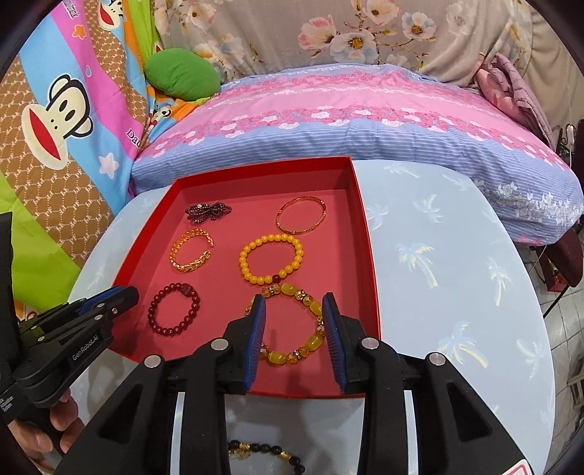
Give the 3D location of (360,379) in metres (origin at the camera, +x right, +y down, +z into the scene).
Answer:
(0.022, 0.044, 0.062)

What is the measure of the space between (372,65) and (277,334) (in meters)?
1.127

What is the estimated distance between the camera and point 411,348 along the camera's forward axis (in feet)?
0.480

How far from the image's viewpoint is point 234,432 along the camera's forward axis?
0.125 meters

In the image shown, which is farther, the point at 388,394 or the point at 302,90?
the point at 302,90

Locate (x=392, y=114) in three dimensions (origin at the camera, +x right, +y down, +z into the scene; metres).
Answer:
(0.204, -0.270, 0.377)

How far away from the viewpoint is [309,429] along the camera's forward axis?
122 mm

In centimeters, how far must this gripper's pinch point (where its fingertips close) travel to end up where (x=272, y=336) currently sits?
6.1

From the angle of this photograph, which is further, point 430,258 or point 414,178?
point 414,178

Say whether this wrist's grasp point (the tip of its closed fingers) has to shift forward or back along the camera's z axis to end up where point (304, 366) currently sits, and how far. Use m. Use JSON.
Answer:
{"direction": "forward", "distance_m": 0.024}

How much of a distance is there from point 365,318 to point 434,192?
207 millimetres

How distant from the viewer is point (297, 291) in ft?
0.629

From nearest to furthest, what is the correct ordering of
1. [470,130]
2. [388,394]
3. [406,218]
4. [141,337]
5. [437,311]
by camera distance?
[388,394], [437,311], [141,337], [406,218], [470,130]

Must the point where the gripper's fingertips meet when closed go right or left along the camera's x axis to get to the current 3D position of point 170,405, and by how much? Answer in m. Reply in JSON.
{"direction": "left", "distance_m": 0.043}

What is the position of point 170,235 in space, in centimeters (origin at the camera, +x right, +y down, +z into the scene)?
(-16.4, -1.4, 27.3)

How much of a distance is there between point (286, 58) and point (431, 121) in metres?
0.830

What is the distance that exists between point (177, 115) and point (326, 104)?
0.492 m

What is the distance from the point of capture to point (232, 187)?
292mm

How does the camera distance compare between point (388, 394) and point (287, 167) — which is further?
point (287, 167)

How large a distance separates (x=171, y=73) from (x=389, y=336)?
0.977m

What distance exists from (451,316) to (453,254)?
0.233ft

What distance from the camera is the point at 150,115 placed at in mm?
516

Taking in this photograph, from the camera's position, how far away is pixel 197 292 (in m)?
0.215

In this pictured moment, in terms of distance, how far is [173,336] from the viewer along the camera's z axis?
0.183m

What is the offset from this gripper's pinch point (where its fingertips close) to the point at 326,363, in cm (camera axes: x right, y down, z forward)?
(2.4, 5.1, 2.3)

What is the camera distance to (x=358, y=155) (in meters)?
0.348

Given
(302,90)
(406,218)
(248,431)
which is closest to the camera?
(248,431)
